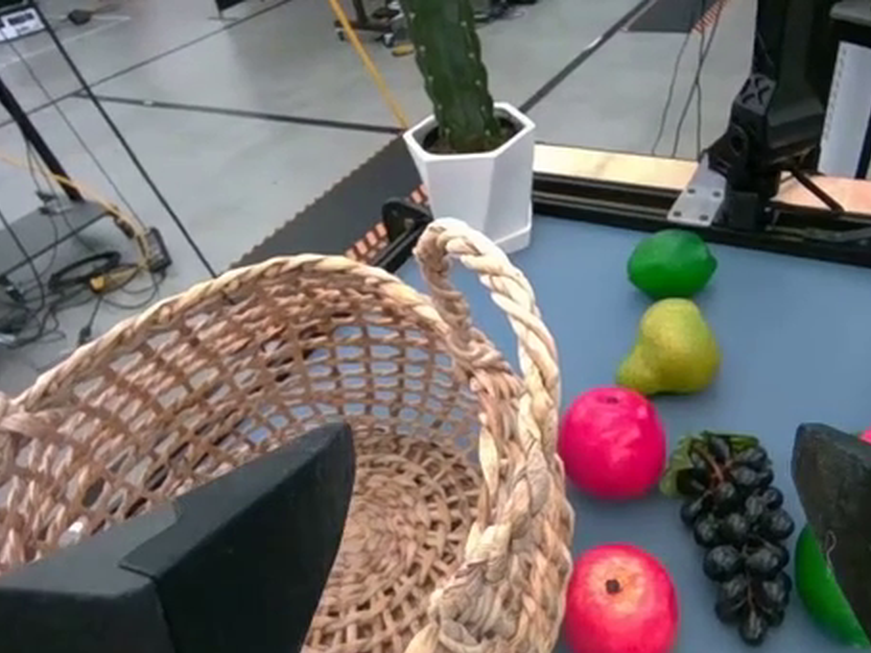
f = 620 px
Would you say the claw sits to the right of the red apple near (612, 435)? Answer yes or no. no
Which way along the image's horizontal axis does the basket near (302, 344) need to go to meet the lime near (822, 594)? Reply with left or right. right
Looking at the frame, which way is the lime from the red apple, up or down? down
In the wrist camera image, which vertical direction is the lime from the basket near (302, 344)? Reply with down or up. down
